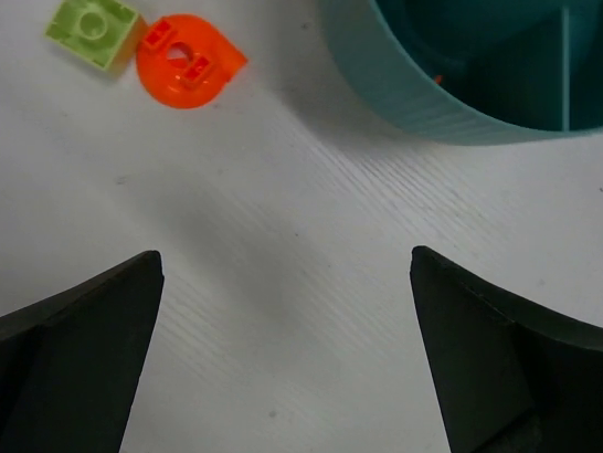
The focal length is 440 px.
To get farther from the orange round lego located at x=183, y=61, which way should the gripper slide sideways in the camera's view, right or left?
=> Right.
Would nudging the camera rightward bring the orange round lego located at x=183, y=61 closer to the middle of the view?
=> No.
